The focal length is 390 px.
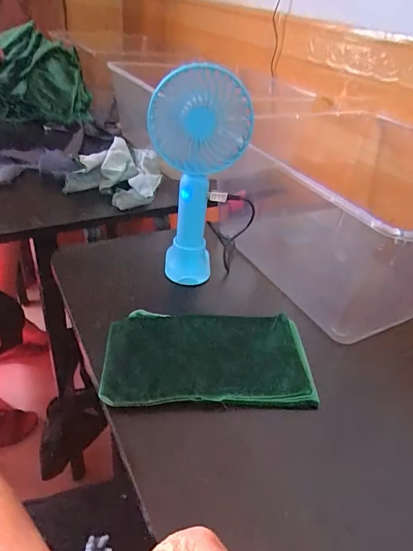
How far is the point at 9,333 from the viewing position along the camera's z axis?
0.846 m

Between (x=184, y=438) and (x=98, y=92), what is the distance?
91.9cm

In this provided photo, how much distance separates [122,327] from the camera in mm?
372

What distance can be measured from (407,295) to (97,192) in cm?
48.8

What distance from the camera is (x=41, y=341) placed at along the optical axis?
1285 mm

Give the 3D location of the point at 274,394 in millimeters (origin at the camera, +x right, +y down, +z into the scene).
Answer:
(57, 99, 326)

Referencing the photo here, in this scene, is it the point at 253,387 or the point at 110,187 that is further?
the point at 110,187

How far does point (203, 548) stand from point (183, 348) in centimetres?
21.7

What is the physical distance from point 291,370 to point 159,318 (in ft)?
0.446

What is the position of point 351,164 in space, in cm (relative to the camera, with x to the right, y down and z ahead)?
(24.7, -18.9, 66.5)

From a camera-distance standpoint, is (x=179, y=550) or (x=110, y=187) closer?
(x=179, y=550)

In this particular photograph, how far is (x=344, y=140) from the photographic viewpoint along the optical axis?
0.628 metres

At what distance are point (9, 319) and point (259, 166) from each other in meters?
0.613

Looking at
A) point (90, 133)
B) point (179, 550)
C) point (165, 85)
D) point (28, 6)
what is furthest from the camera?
point (28, 6)

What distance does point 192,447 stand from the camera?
0.328 meters

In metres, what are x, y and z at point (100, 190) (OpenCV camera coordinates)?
(-0.168, -0.134, 0.619)

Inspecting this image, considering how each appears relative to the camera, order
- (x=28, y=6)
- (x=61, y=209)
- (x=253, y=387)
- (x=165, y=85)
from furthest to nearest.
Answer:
(x=28, y=6)
(x=61, y=209)
(x=165, y=85)
(x=253, y=387)

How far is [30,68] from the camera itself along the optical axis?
805mm

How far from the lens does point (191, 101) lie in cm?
37.6

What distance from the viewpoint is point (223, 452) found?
12.95 inches

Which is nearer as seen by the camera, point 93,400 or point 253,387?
point 253,387

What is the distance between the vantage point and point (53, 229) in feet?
1.737

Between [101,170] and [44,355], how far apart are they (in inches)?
34.98
